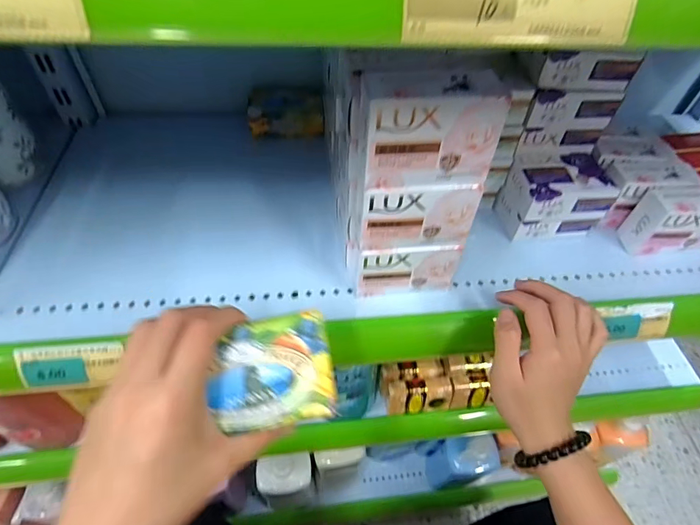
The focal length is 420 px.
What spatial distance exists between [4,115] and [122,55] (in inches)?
6.39

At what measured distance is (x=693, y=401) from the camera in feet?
2.060

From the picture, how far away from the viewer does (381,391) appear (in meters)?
0.607

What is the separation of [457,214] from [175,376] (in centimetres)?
22.0

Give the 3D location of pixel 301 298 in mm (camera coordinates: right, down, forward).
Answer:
(-45, 34, 391)

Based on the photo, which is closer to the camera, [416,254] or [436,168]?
[436,168]

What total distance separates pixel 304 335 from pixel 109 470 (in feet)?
0.374

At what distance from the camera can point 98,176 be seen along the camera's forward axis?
48.1 centimetres

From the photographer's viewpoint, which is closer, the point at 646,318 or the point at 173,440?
the point at 173,440

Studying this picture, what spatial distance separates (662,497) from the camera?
1001mm

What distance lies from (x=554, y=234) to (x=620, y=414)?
0.471 m

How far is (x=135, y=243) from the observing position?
0.429 metres

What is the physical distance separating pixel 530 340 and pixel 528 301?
3.1 centimetres

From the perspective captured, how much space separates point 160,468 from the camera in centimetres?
20.8

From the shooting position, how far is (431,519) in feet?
3.084

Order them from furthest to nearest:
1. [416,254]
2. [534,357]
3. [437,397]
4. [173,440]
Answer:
[437,397], [416,254], [534,357], [173,440]

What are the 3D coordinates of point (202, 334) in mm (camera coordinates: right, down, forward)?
(-78, 39, 227)

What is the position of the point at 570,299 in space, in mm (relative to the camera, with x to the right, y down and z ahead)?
(177, 30, 326)

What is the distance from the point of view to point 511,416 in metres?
0.323

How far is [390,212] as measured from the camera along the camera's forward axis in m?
0.306

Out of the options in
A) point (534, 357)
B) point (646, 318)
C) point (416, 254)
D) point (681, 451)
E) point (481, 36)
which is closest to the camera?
point (481, 36)

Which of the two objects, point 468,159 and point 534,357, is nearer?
point 468,159

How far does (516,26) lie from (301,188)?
346 mm
